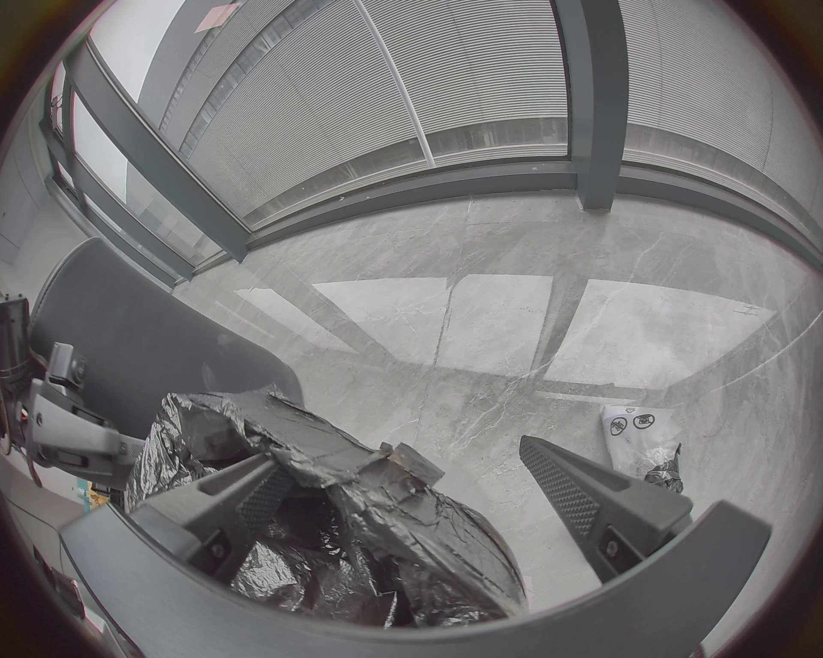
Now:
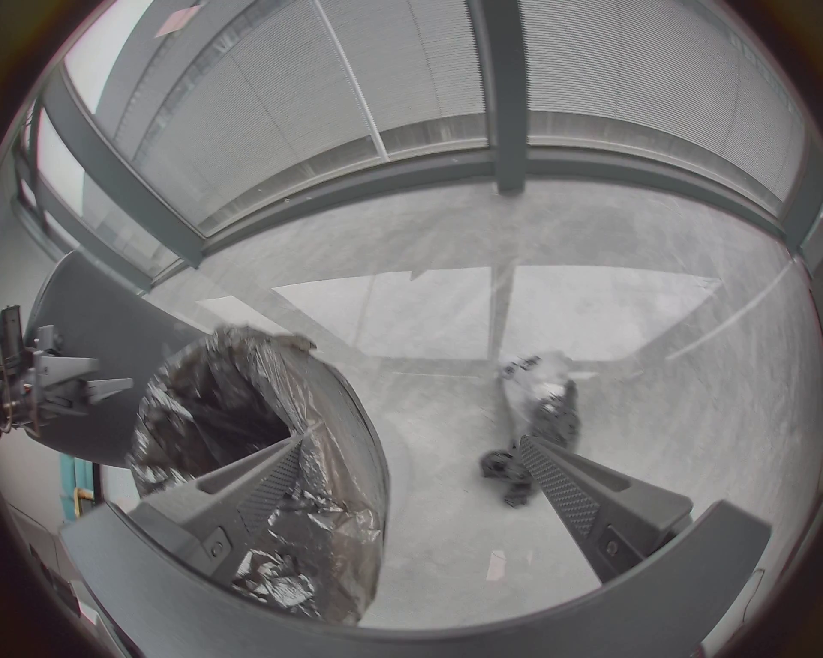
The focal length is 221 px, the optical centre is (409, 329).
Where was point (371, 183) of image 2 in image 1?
[440, 186]
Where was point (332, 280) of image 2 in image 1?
[400, 292]
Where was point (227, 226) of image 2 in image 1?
[275, 221]
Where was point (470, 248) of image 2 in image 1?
[562, 271]
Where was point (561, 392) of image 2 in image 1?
[667, 452]
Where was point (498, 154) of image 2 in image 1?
[587, 167]
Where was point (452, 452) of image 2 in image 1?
[538, 504]
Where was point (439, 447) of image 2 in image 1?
[524, 498]
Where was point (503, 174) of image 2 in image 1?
[591, 190]
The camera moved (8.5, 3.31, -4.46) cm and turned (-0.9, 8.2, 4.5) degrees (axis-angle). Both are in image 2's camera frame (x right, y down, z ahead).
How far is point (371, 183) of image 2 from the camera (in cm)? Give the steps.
Same point in image 1: (440, 186)
Lens distortion: too large to triangulate
Depth by eye ≈ 55.8 cm
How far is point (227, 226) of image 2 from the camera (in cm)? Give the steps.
Same point in image 1: (275, 221)
Lens distortion: too large to triangulate
Depth by eye ≈ 84.1 cm
